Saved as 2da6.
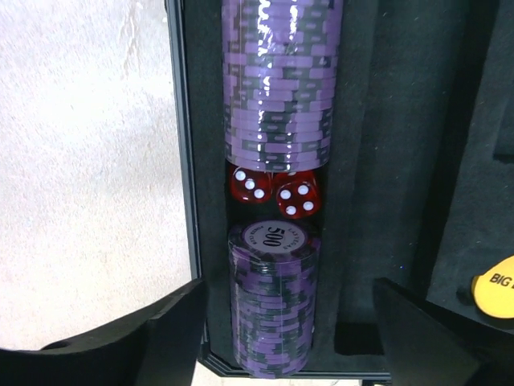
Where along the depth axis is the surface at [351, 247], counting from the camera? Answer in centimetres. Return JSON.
{"answer_cm": 17.2}

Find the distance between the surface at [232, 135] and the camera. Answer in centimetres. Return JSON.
{"answer_cm": 11.8}

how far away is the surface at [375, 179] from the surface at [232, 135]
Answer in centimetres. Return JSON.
{"answer_cm": 7.4}

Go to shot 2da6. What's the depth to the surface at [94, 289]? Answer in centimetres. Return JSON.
{"answer_cm": 23.5}

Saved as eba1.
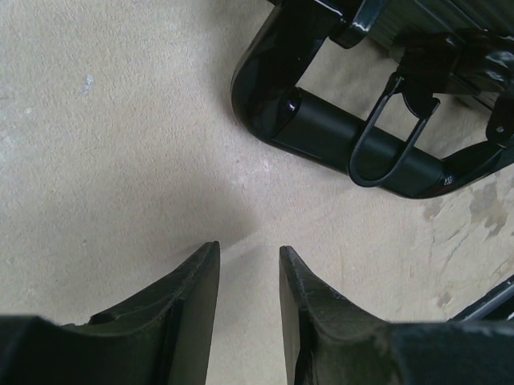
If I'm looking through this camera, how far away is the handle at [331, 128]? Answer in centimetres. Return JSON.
{"answer_cm": 14.0}

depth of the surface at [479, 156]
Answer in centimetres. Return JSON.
{"answer_cm": 16.2}

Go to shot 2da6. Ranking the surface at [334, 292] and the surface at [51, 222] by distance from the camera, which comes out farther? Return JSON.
{"answer": "surface at [51, 222]"}

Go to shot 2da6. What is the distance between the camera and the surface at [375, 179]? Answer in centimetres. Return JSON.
{"answer_cm": 15.6}

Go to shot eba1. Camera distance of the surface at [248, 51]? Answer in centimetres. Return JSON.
{"answer_cm": 11.6}

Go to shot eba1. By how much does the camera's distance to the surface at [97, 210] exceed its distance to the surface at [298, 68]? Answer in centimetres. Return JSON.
{"answer_cm": 2.4}

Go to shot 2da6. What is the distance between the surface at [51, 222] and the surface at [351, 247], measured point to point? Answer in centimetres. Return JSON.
{"answer_cm": 17.2}

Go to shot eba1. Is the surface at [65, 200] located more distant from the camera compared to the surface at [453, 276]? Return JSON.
{"answer": false}

